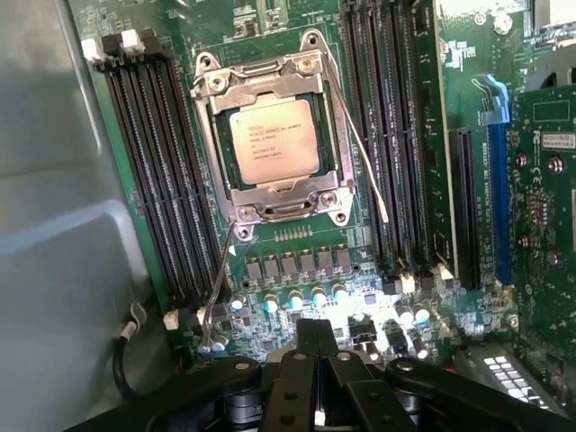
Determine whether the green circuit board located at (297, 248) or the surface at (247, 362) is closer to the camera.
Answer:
the surface at (247, 362)
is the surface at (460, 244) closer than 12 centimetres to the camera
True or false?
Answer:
false
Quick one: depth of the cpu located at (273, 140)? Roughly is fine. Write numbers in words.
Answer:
nineteen centimetres
